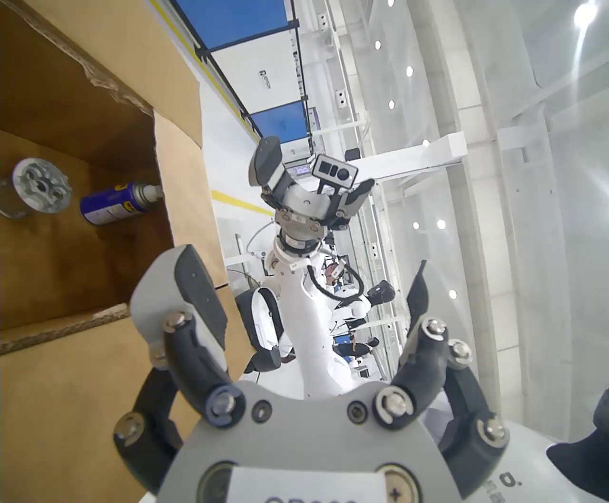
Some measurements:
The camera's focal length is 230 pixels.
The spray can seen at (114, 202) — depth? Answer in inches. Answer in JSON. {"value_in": 11.4}
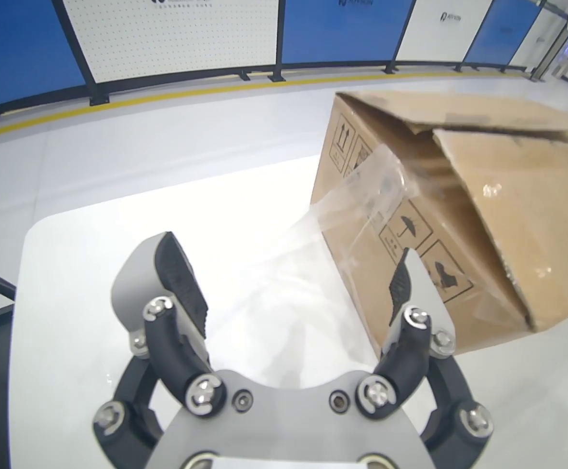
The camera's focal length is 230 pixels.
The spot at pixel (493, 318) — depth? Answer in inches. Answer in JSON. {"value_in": 5.1}
